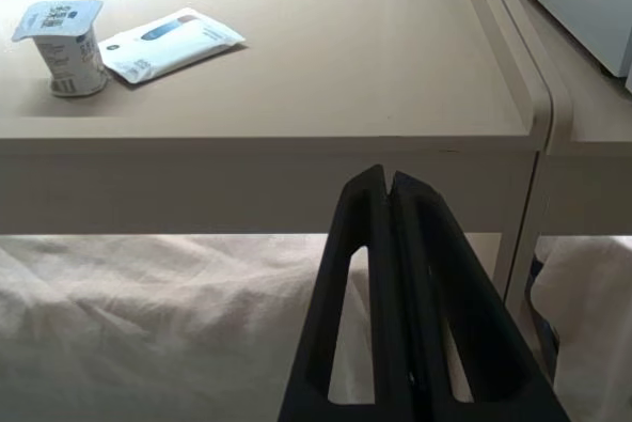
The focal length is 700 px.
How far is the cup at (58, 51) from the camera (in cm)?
55.6
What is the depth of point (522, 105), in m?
0.54
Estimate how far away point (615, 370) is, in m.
0.85
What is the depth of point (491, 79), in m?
0.59
